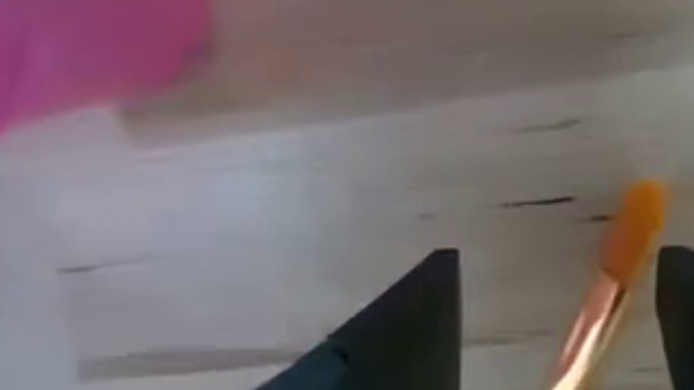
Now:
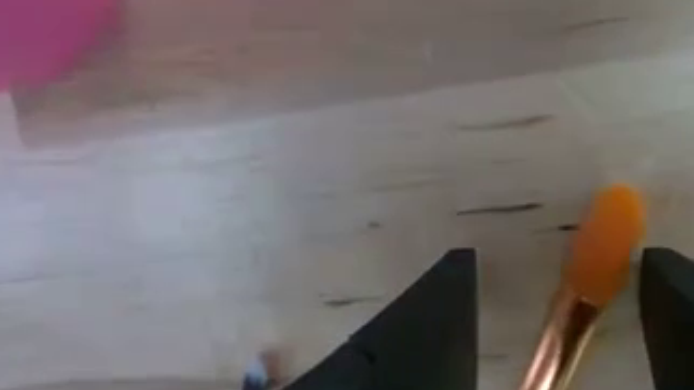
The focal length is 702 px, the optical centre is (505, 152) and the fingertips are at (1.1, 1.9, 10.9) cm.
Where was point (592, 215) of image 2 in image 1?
[622, 207]
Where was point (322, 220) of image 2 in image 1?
[379, 213]
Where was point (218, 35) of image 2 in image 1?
[294, 50]
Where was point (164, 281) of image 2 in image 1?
[246, 266]
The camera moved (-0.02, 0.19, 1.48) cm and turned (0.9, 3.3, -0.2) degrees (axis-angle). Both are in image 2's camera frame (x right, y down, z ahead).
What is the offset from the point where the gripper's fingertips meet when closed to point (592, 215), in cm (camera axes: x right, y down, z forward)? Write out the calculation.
In image 1: (622, 207)
Lens distortion: small
With the camera's turn undone = (622, 207) rotated by (-0.9, -3.3, 0.2) degrees = (581, 218)
Disparity in x = 581 − 592 = -11 px
Pixels from centre = 581 − 505 = 76 px
Depth = (focal length × move right − pixels from centre × move ahead) ÷ disparity = (702 × (-0.02) − 76 × 1.48) ÷ (-11) = (-14.04 − 112.48) ÷ (-11) = -126.52 ÷ (-11) = 11.5 cm
Right of the camera = (x − centre x) × depth ÷ focal length = (592 − 505) × 11.5 ÷ 702 = 1.4 cm
Down from the camera = (y − centre y) × depth ÷ focal length = (215 − 152) × 11.5 ÷ 702 = 1.0 cm
Offset = (right, down, depth) − fingertips = (1.4, 1.0, 11.5) − (1.1, 1.9, 10.9) = (0.3, -0.9, 0.6) cm
Between the fingers? maybe
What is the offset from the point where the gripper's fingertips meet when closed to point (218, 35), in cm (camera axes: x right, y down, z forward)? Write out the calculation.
In image 1: (294, 50)
Lens distortion: small
With the camera's turn undone = (294, 50) rotated by (-0.9, -3.3, 0.2) degrees = (250, 59)
Disparity in x = 250 − 218 = 32 px
Pixels from centre = 250 − 505 = -255 px
Depth = (focal length × move right − pixels from centre × move ahead) ÷ disparity = (702 × (-0.02) − (-255) × 1.48) ÷ 32 = (-14.04 − (-377.4)) ÷ 32 = 363.36 ÷ 32 = 11.4 cm
Right of the camera = (x − centre x) × depth ÷ focal length = (218 − 505) × 11.4 ÷ 702 = -4.7 cm
Down from the camera = (y − centre y) × depth ÷ focal length = (35 − 152) × 11.4 ÷ 702 = -1.9 cm
Offset = (right, down, depth) − fingertips = (-4.7, -1.9, 11.4) − (1.1, 1.9, 10.9) = (-5.8, -3.8, 0.5) cm
Between the fingers? no
